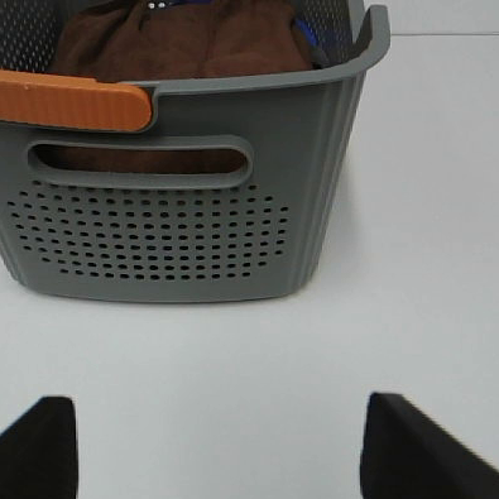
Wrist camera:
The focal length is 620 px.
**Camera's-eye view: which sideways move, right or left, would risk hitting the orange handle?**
left

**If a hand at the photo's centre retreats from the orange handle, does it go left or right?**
right

